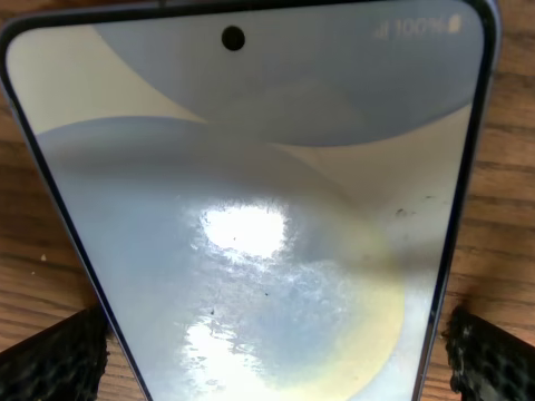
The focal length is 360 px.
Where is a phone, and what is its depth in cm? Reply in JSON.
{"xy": [251, 129], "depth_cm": 6.3}
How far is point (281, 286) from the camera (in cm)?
8.6
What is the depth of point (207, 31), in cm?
5.6
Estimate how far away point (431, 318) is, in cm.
9.2
